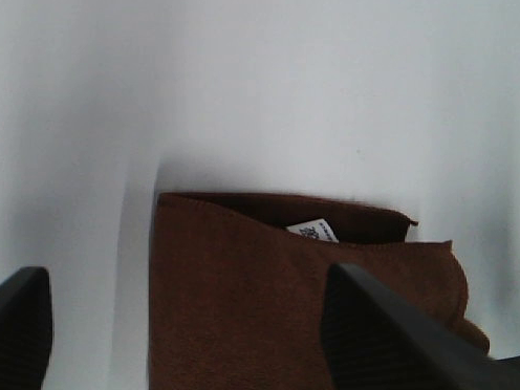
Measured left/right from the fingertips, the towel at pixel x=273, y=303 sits 4.2 centimetres to the right.
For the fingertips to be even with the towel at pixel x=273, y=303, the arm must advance 10.3 centimetres.
